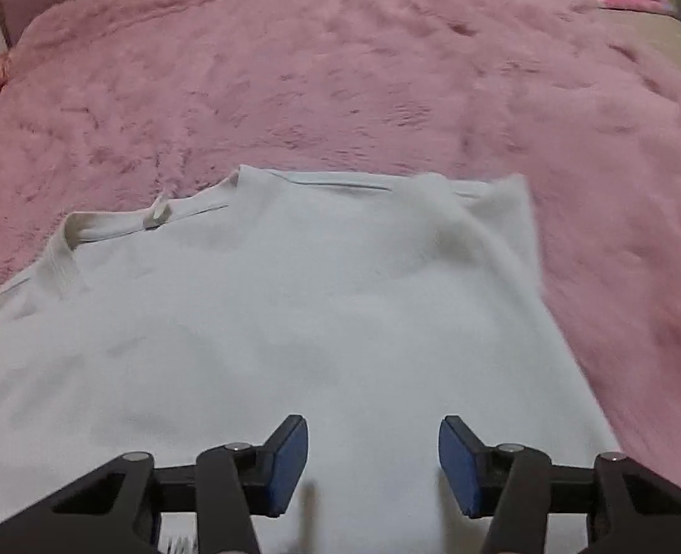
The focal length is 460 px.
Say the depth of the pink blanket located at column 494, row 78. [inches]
14 inches from the camera.
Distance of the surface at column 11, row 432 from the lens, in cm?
It's about 20 centimeters away.
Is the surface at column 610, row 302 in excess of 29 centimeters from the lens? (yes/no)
No
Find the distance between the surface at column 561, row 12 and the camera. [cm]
Roughly 54 centimeters from the viewpoint.
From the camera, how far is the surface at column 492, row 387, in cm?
It's 17 centimeters away.
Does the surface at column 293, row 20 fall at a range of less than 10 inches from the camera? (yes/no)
No
